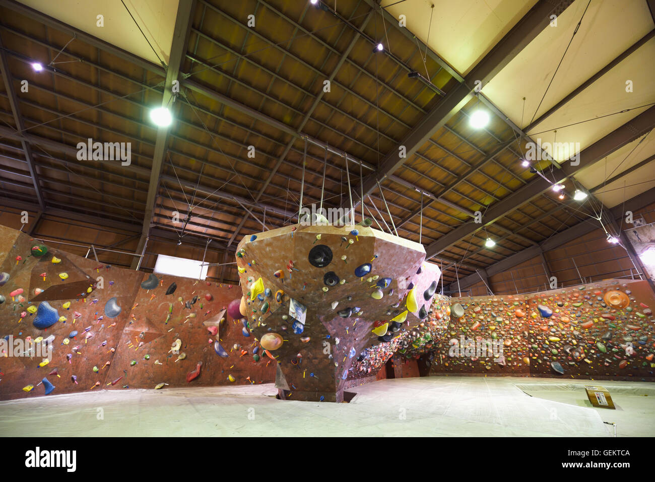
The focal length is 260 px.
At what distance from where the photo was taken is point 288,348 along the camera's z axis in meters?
6.05

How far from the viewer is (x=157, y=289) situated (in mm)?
8477

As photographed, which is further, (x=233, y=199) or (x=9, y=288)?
(x=233, y=199)

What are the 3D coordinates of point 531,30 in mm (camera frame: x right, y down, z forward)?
(5080, -5249, 6363)

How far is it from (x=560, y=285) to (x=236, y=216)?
2206 cm

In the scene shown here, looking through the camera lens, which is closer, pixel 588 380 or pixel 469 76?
pixel 469 76

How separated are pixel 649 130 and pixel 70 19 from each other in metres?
18.3

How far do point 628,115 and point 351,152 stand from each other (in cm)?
1008

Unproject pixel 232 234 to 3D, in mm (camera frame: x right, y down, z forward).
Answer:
(-5902, -374, 15781)

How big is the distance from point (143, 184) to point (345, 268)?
11691 mm

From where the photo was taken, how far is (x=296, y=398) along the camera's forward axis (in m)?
6.05

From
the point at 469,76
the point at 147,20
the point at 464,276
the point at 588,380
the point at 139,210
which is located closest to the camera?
the point at 147,20

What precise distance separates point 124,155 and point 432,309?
552 inches

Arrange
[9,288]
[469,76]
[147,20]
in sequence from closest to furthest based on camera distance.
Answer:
[9,288] → [147,20] → [469,76]

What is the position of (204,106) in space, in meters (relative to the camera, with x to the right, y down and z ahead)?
(-4.08, -4.47, 8.46)

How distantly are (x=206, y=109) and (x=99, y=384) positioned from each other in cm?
876

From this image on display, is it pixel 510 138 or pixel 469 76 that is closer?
pixel 469 76

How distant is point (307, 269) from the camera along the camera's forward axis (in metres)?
5.03

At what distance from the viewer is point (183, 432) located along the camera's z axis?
9.30ft

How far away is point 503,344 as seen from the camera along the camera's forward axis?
36.7 feet

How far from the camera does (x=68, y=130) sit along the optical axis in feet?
30.8

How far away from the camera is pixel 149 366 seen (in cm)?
774

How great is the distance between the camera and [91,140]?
9711 millimetres
